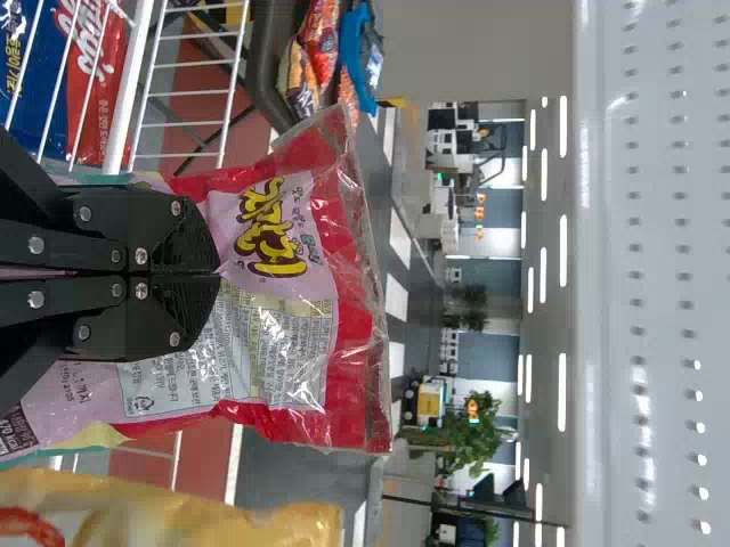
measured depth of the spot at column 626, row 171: 26cm
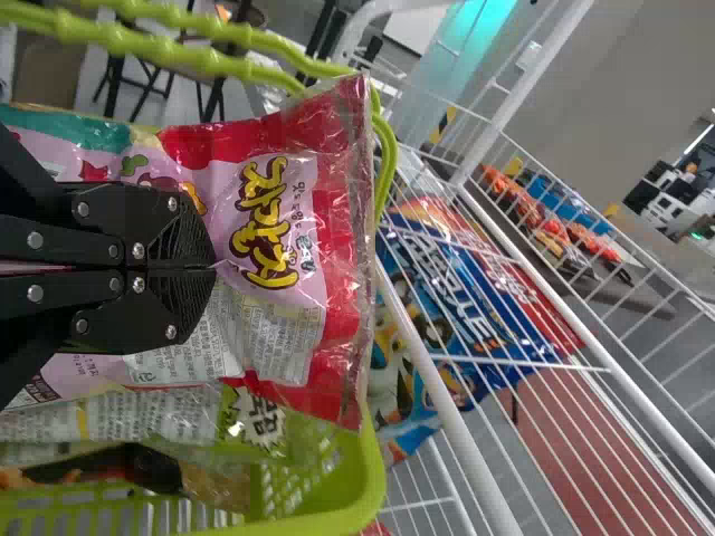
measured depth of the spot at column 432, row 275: 51cm
